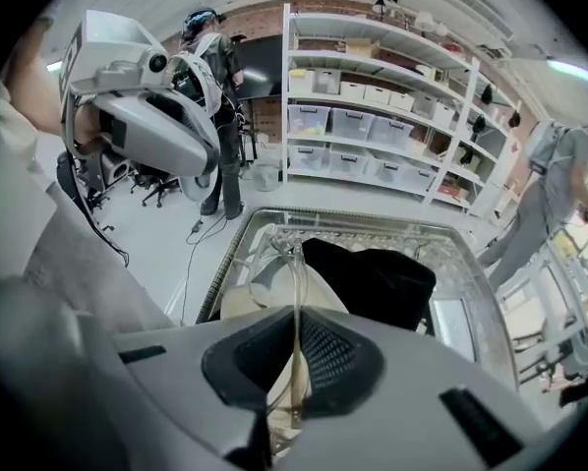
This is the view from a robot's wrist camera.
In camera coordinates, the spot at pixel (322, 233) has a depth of 33.9 cm.
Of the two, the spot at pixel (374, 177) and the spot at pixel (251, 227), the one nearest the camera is the spot at pixel (251, 227).
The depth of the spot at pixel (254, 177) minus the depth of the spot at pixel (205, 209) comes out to 24.1 cm.
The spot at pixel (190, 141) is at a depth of 6.9 cm.
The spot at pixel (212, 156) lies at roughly 8.1 cm from the camera.
